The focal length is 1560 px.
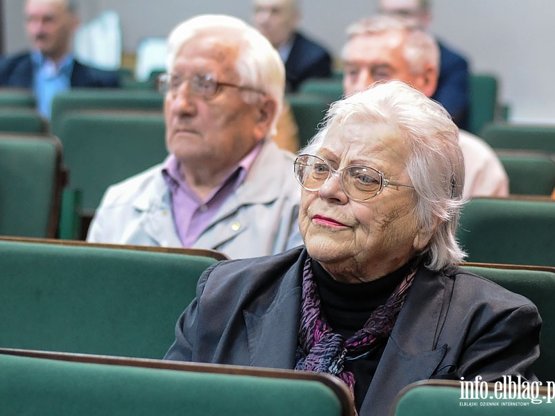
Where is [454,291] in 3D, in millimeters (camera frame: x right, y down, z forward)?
(320, 151, 2818)

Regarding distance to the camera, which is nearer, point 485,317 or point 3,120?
point 485,317

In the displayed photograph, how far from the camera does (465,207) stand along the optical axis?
12.3 ft

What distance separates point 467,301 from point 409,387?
2.91ft

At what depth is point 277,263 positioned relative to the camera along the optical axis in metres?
3.04

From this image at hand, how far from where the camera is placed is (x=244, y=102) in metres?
4.54

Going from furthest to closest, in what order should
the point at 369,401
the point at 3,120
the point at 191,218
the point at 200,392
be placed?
1. the point at 3,120
2. the point at 191,218
3. the point at 369,401
4. the point at 200,392

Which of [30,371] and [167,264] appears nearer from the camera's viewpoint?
[30,371]

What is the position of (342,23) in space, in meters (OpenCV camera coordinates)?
(0.60, -1.69, 14.36)

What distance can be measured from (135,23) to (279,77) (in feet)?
35.8

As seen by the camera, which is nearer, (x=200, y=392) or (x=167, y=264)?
(x=200, y=392)

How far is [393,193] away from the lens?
2.90m

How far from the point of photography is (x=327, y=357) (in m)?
2.74

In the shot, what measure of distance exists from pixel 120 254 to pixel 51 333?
0.24m

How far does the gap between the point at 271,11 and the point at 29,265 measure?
769 cm

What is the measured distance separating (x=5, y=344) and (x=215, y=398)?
4.93 feet

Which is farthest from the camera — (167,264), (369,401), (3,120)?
(3,120)

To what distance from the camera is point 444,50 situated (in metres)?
9.17

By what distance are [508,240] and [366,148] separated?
3.09 ft

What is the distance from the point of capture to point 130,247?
10.6 feet

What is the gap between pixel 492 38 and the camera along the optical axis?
1356cm

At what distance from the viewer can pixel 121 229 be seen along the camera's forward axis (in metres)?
4.38

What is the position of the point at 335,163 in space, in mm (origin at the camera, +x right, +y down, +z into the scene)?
(110, -84, 2961)
